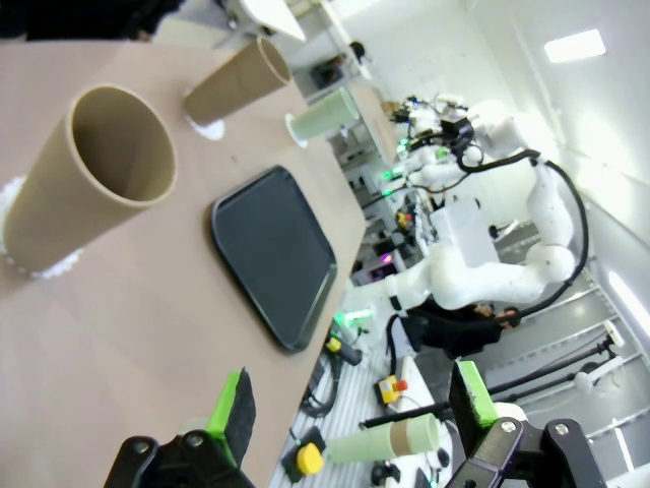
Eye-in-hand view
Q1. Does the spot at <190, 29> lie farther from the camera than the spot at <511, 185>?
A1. Nope.

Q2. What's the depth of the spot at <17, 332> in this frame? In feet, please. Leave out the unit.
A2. 0.7

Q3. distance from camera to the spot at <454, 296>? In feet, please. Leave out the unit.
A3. 3.1

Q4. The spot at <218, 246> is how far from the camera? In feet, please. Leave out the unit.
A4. 1.6

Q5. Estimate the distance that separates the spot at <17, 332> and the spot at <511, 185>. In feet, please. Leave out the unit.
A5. 16.6

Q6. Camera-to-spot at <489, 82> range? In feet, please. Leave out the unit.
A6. 14.0

